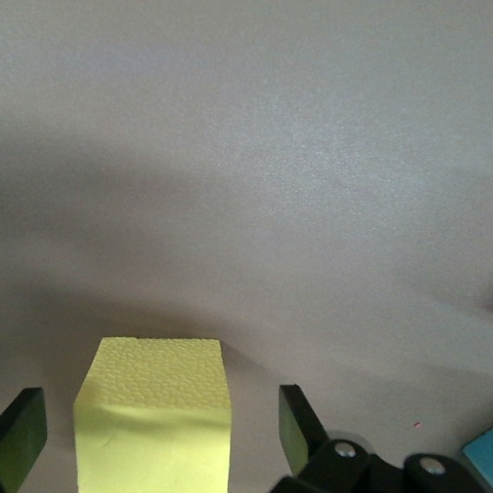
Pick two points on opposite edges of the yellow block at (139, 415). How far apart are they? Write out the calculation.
Real size ≈ 5.8 cm
Opposite edges: (74, 415), (230, 415)
Size in the image = 230 - 74 = 156 px
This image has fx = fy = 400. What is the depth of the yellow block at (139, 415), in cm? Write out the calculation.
Distance = focal length × real size / size in the image = 400 × 5.8 / 156 = 14.9 cm
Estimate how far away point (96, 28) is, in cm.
17.5
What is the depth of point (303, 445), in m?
0.117
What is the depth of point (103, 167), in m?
0.187
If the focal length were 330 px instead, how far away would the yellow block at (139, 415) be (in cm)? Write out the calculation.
Distance = focal length × real size / size in the image = 330 × 5.8 / 156 = 12.3 cm
